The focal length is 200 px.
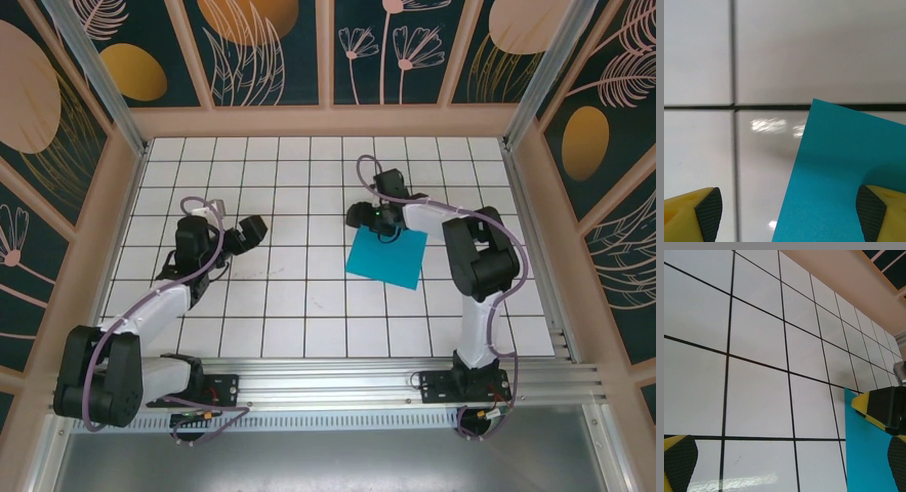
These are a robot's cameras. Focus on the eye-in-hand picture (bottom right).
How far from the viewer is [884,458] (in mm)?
395

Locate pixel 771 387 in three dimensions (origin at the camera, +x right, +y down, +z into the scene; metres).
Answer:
(-0.019, 0.023, 0.275)

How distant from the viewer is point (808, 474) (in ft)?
0.850

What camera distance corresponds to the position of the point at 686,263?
26.2 centimetres

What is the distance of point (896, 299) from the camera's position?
629 millimetres

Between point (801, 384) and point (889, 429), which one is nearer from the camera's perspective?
point (801, 384)

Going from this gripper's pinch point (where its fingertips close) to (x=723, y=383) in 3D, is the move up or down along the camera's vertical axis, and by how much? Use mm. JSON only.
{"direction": "up", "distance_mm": 20}

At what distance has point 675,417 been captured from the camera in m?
0.187

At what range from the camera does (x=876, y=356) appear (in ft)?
1.920

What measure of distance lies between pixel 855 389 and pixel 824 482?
21.5 centimetres

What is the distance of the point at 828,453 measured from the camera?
0.298 m

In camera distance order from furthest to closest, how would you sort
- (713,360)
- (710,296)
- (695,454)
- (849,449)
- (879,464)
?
(879,464), (849,449), (710,296), (713,360), (695,454)

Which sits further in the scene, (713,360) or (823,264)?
(823,264)

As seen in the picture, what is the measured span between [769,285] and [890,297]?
17.76 inches

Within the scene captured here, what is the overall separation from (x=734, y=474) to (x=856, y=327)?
500 millimetres

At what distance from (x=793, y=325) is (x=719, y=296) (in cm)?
14.2

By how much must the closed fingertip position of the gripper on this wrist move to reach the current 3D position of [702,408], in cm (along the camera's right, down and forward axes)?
(-8.9, 0.3, 11.2)

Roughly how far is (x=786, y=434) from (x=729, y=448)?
8.1 cm

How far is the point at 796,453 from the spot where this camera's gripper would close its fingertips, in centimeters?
18.3

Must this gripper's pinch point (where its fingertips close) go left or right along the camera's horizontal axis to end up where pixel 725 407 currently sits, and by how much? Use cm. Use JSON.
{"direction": "left", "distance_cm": 7.0}

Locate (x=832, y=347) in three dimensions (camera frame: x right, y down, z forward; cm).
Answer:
(10.1, -4.9, 42.6)

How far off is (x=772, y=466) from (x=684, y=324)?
191 mm

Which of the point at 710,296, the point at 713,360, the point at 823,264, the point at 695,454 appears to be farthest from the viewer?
the point at 823,264

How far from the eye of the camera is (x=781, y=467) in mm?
238

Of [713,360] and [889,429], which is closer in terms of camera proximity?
[713,360]

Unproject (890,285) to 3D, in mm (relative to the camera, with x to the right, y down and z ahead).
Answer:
(311, -252, 578)

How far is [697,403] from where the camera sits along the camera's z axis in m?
0.204
